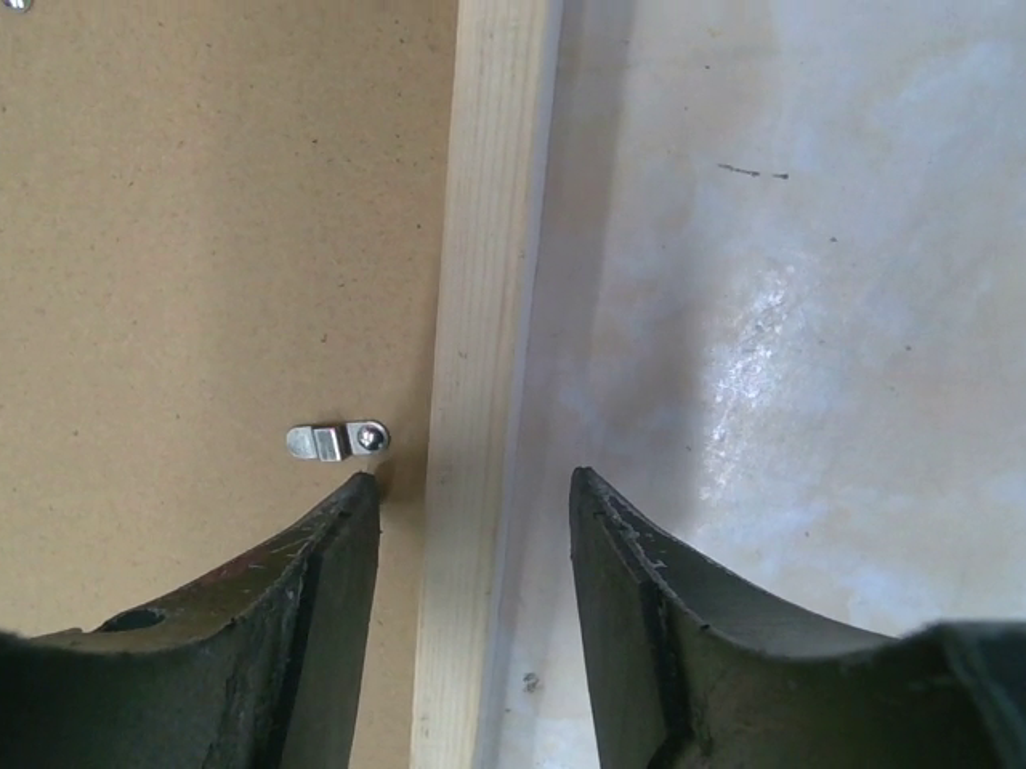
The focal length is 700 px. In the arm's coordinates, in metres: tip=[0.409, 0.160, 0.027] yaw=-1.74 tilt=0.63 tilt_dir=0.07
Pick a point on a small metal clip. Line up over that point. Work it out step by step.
Small metal clip: pixel (358, 439)
Going straight down, the gripper lands at: (474, 484)
Gap right in the image ≈ -0.027 m
Gap up in the image ≈ 0.006 m
Image right, in the arm's axes = (cos(yaw), sin(yaw)) = (cos(-1.74), sin(-1.74)) = (-0.168, -0.986)
Image up, in the arm's axes = (-sin(yaw), cos(yaw)) = (0.986, -0.168)
Move = gap right × image right + gap up × image up = -0.027 × (-0.168, -0.986) + 0.006 × (0.986, -0.168) = (0.010, 0.026) m
Goal = tip + move = (0.409, 0.160) + (0.010, 0.026) = (0.419, 0.186) m
Distance to move = √(0.010² + 0.026²) = 0.028 m
Lined up before the move (within 0.02 m)? 0.028 ≥ 0.02, so no
